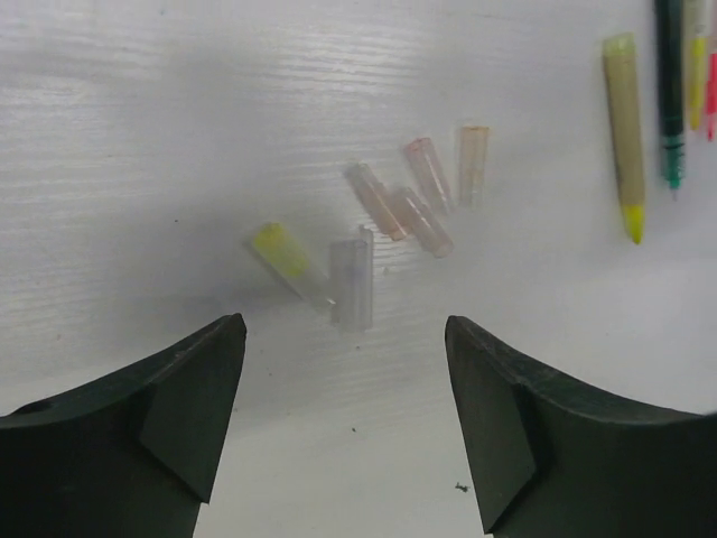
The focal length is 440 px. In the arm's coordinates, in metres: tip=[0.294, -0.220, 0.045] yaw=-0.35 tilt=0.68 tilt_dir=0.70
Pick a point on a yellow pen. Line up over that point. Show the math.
Yellow pen: at (618, 49)
Spot straight below the gripper: (318, 293)
Gap right in the image ~ 0.138 m
Gap up in the image ~ 0.096 m
Image right, in the arm's axes = (cos(yaw), sin(yaw)) = (cos(-0.35), sin(-0.35)) = (0.939, -0.343)
Image up, in the arm's axes = (-sin(yaw), cos(yaw)) = (0.343, 0.939)
Move = gap right * image right + gap up * image up = 0.138 * (0.939, -0.343) + 0.096 * (0.343, 0.939) = (0.163, 0.043) m
Goal = tip + move = (0.294, -0.220) + (0.163, 0.043) = (0.457, -0.177) m
Distance to move = sqrt(0.163**2 + 0.043**2) = 0.169 m
Lined up already (within 0.02 m)? 0.169 >= 0.02, so no
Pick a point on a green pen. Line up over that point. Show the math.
Green pen: at (668, 94)
Spot straight below the gripper: (318, 293)
Gap right in the image ~ 0.171 m
Gap up in the image ~ 0.079 m
Image right, in the arm's axes = (cos(yaw), sin(yaw)) = (cos(-0.35), sin(-0.35)) = (0.939, -0.343)
Image up, in the arm's axes = (-sin(yaw), cos(yaw)) = (0.343, 0.939)
Move = gap right * image right + gap up * image up = 0.171 * (0.939, -0.343) + 0.079 * (0.343, 0.939) = (0.188, 0.016) m
Goal = tip + move = (0.294, -0.220) + (0.188, 0.016) = (0.482, -0.204) m
Distance to move = sqrt(0.188**2 + 0.016**2) = 0.189 m
Lined up already (within 0.02 m)? 0.189 >= 0.02, so no
